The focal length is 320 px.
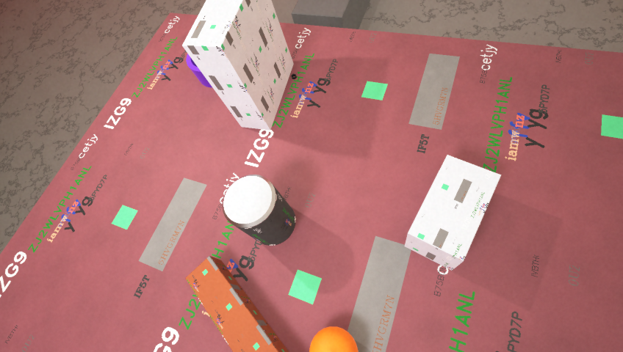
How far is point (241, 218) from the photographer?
39.8cm

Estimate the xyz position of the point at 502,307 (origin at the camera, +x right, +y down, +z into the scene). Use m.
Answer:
(0.239, 0.164, 0.394)

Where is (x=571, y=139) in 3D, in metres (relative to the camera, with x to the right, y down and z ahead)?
(0.382, -0.053, 0.463)

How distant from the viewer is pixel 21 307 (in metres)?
0.54

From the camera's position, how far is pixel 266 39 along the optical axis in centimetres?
51.9

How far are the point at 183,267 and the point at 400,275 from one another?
13.19 inches

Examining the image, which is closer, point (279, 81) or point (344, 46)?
point (279, 81)

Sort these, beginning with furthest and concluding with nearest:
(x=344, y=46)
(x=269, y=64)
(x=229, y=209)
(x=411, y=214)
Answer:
(x=344, y=46), (x=269, y=64), (x=411, y=214), (x=229, y=209)

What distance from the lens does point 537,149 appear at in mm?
467

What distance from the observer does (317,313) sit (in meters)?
0.44

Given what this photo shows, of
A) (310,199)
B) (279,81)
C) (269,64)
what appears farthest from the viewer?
(279,81)

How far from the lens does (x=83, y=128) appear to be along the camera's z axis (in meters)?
1.92

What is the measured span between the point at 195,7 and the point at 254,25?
209.5cm

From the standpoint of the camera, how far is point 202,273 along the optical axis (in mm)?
453

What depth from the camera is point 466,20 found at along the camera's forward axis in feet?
5.42

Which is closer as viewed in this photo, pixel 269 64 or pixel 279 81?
pixel 269 64

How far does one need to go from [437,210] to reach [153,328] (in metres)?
0.44

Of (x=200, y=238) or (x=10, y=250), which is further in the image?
(x=10, y=250)

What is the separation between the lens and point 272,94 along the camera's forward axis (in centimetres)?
56.9

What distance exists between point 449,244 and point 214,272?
1.034 feet

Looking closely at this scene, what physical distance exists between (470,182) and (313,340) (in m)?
0.28

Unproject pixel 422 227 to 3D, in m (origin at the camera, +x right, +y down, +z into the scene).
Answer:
(0.135, 0.063, 0.382)

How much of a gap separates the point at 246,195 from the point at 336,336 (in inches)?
8.06
